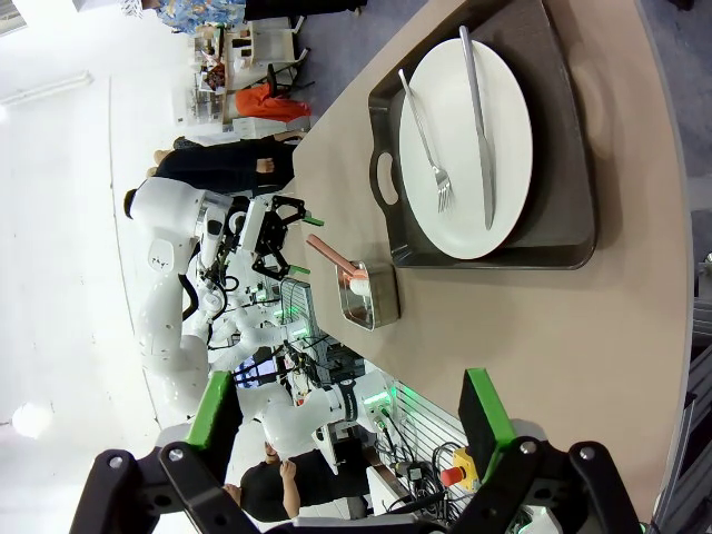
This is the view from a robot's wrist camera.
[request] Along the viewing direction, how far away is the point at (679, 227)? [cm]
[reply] ~23.1cm
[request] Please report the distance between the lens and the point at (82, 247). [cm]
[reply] ~408.6cm
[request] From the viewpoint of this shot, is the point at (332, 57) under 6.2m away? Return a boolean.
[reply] true
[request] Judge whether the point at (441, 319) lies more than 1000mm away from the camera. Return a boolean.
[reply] false
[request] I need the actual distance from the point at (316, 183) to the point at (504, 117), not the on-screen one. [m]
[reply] ~0.778m
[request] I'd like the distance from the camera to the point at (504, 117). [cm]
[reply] ~36.7cm
